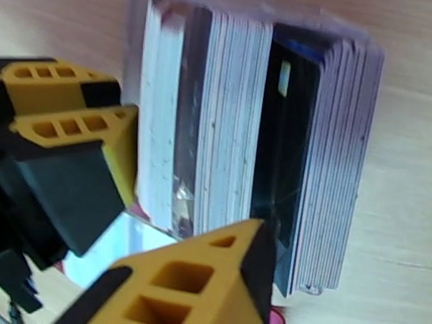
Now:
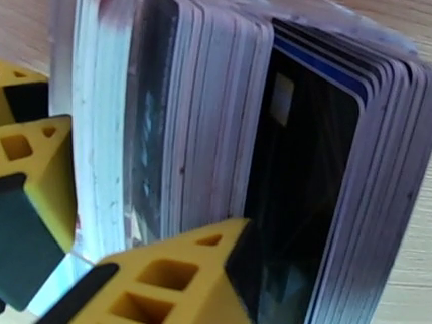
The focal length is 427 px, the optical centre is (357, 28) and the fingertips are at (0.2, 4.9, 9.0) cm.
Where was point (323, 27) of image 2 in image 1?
[304, 24]
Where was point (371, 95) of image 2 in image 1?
[327, 63]
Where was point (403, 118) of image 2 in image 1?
[351, 79]
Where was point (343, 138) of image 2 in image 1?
[314, 98]
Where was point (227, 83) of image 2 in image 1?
[242, 66]
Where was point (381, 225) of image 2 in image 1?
[343, 161]
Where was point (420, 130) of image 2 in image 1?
[364, 88]
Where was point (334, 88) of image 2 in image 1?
[308, 62]
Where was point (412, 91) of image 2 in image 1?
[355, 59]
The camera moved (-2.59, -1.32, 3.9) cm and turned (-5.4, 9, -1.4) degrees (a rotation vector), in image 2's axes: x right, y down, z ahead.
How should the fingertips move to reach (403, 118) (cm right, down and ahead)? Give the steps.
Match in image 1: (351, 79)
Lens distortion: small
Without the rotation = (351, 79) rotated by (5.4, -9, 1.4) degrees = (283, 38)
Disparity in x = 283 - 403 = -120 px
Pixels from centre = 283 - 357 = -74 px
Depth = (focal length * move right - pixels from centre * move ahead) / disparity = (427 * (-2.59) - (-74) * 3.9) / (-120) = (-1105.93 - (-288.6)) / (-120) = -817.33 / (-120) = 6.8 cm
Right of the camera = (x - centre x) * depth / focal length = (403 - 357) * 6.8 / 427 = 0.7 cm
Down from the camera = (y - centre y) * depth / focal length = (118 - 28) * 6.8 / 427 = 1.4 cm
From the fingertips = (right, down, depth) - fingertips = (0.7, 1.4, 6.8) - (0.2, 4.9, 9.0) = (0.5, -3.5, -2.2) cm
Would closing now pinch that exact spot? no
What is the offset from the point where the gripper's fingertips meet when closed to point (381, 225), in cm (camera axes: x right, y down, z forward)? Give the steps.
Match in image 1: (343, 161)
Lens distortion: too large to triangulate
Depth ≈ 8.0 cm
Right of the camera ≈ 0.5 cm
Down from the camera ≈ 4.1 cm
From the fingertips = (right, down, depth) - fingertips = (0.5, 4.1, 8.0) - (0.2, 4.9, 9.0) = (0.3, -0.8, -1.0) cm
Would closing now pinch that exact spot? maybe
